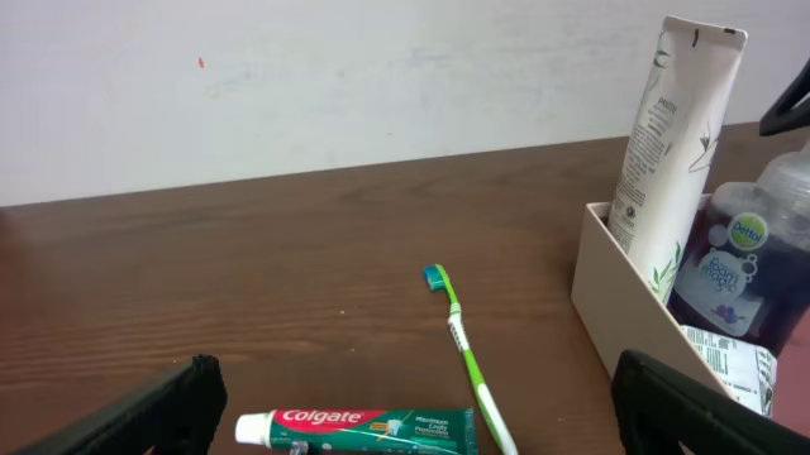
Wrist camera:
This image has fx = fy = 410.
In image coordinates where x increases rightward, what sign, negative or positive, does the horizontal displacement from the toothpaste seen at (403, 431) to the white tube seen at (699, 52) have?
positive

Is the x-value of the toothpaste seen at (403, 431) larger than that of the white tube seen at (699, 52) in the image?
no

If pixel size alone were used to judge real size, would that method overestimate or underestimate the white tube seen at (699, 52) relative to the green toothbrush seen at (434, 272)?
overestimate

